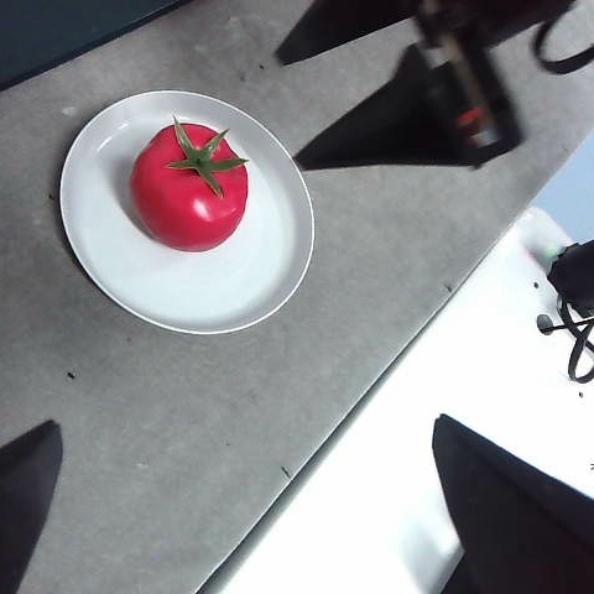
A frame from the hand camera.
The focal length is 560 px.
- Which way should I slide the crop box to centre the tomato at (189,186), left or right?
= left
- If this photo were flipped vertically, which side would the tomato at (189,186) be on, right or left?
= left
